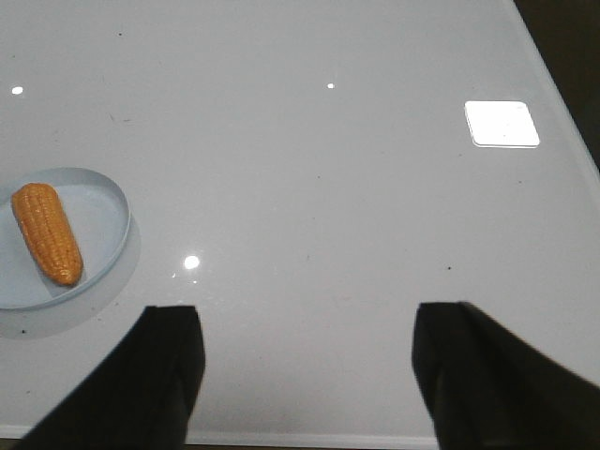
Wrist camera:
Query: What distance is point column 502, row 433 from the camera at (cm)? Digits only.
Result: 7.4
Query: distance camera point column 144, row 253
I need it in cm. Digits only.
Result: 50.3
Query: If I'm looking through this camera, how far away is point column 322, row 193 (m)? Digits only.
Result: 0.553
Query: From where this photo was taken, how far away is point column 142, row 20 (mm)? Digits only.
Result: 785
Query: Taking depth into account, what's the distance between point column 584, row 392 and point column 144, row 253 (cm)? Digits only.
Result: 47.8
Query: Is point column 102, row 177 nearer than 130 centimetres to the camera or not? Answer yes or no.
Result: yes
